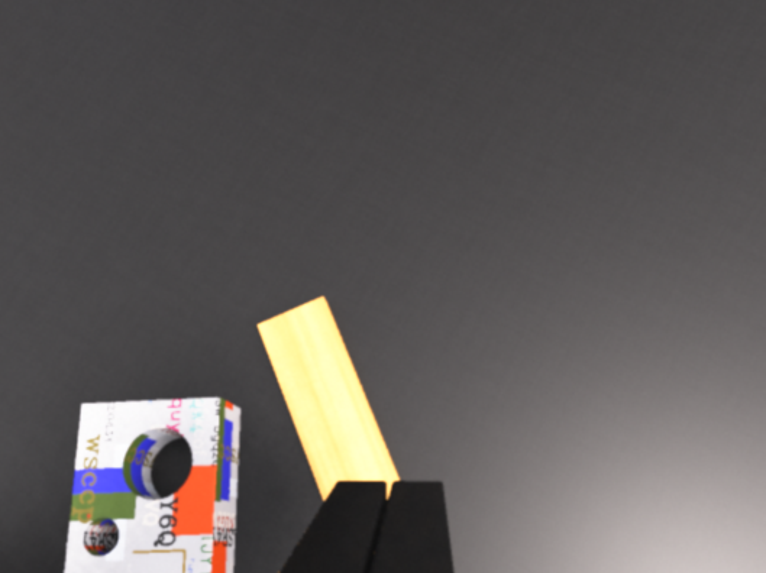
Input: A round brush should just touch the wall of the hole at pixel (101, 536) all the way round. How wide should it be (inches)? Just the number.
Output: 0.6
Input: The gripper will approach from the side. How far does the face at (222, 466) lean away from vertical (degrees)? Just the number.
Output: 1
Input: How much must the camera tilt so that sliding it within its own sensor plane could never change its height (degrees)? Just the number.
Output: 22
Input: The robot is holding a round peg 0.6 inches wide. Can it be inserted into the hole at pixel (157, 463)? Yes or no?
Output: Yes
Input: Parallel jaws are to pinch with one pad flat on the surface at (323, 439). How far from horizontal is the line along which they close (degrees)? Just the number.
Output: 90
